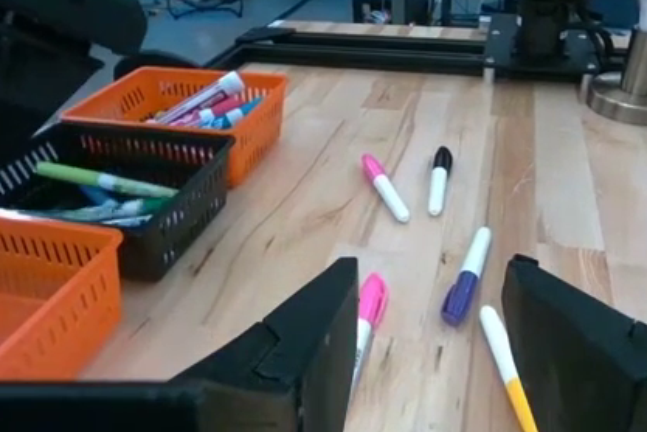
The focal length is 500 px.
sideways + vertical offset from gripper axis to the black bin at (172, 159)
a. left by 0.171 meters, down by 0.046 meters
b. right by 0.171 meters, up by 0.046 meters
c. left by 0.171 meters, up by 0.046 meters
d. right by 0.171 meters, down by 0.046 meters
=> a. left by 0.171 meters, down by 0.046 meters
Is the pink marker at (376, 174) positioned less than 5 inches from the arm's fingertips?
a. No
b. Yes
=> a. No
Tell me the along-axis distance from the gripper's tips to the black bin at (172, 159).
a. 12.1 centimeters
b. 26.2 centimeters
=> b. 26.2 centimeters
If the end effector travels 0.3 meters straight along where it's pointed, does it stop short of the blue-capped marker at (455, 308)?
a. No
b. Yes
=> a. No
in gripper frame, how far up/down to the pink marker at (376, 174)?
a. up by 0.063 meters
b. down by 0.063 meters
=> b. down by 0.063 meters
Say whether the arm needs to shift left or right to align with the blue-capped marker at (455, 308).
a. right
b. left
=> a. right
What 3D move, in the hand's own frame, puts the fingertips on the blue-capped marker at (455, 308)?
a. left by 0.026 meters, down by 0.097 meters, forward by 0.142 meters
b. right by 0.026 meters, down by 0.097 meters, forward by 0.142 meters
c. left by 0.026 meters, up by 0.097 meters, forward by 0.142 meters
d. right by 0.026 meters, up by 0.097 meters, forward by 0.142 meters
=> b. right by 0.026 meters, down by 0.097 meters, forward by 0.142 meters
